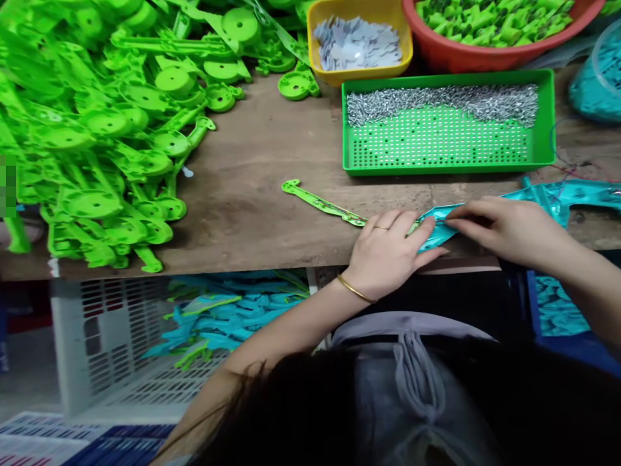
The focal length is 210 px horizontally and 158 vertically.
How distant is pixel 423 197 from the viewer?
0.824 ft

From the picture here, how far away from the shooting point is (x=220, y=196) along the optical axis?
34.3 cm

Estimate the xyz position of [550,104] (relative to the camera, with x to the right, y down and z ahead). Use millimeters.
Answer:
(266, -192, 176)

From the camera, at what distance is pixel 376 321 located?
0.31m

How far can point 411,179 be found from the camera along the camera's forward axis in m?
0.26

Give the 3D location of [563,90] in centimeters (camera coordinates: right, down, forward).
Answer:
(31.4, -23.8, 19.3)

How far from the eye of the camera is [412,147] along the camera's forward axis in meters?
0.25

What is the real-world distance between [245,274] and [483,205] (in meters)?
0.86

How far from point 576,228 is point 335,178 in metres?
0.33

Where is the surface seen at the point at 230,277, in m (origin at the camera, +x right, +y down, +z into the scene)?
(-0.293, 0.230, 0.915)

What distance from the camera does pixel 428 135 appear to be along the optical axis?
24.1 cm

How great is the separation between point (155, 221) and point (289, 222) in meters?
0.17

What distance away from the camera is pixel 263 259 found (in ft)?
1.05

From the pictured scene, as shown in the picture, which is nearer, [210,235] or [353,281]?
[353,281]

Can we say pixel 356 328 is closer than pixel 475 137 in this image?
No

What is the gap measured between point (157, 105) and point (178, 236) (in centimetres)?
23.0

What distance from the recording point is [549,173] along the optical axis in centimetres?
20.3

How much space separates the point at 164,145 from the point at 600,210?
23.16 inches

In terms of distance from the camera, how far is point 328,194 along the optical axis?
0.963 ft

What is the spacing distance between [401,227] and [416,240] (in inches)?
0.91

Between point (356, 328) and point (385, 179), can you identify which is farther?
point (356, 328)
